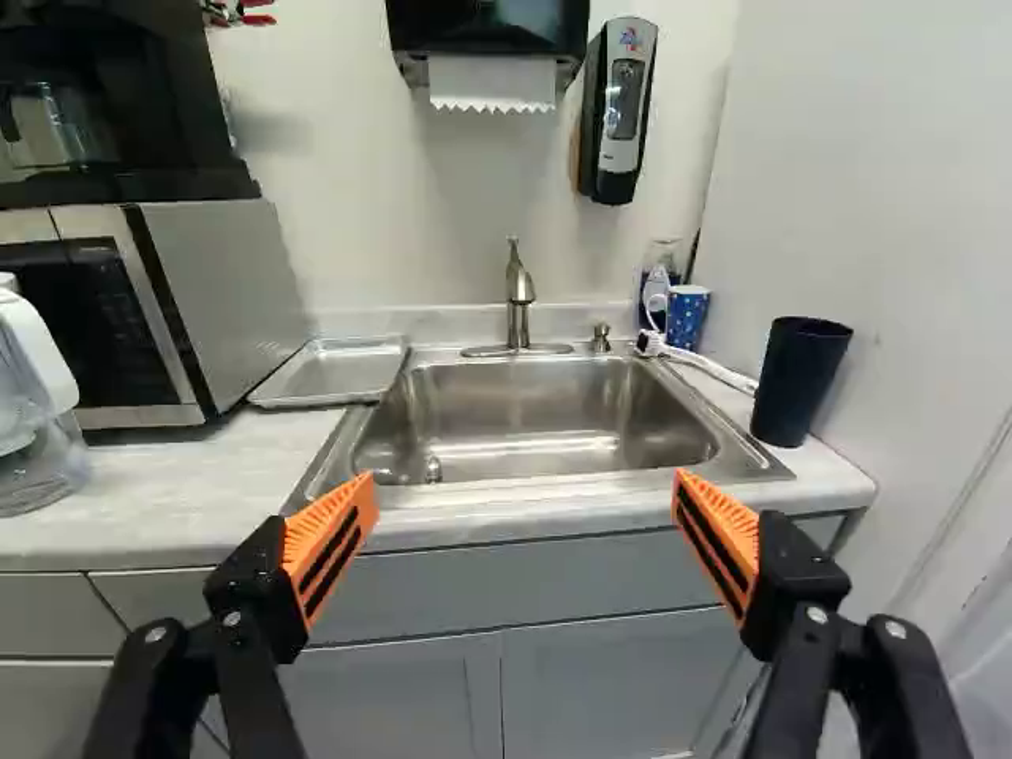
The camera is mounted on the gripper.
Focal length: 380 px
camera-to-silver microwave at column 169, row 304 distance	19.0 inches
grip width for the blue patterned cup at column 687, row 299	3.1 inches
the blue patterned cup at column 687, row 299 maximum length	5.2 inches
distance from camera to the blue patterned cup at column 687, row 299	31.2 inches
